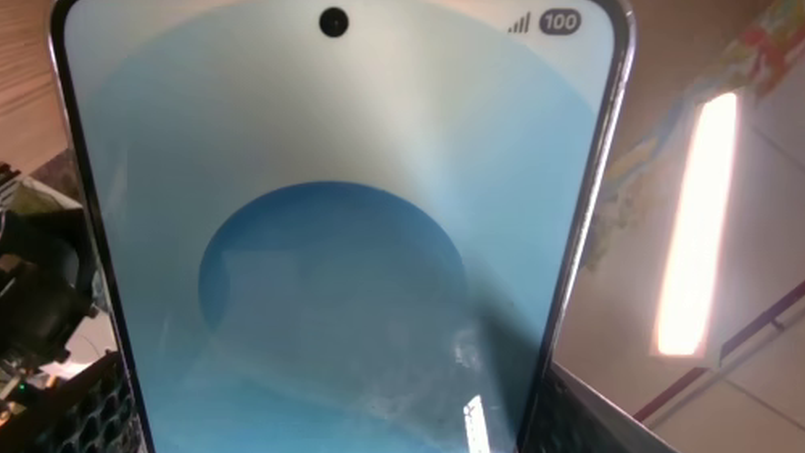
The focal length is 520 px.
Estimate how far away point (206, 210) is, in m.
0.072
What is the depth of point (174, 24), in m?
0.062
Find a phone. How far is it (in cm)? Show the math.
Location: (342, 126)
Endpoints: (92, 227), (586, 227)
Size in pixels = 586 − 92 = 494 px
Physical size ≈ 7.0 cm
Depth = focal length × physical size ÷ size in pixels = 520 × 7.0 ÷ 494 = 7.4 cm
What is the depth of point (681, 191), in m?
2.675
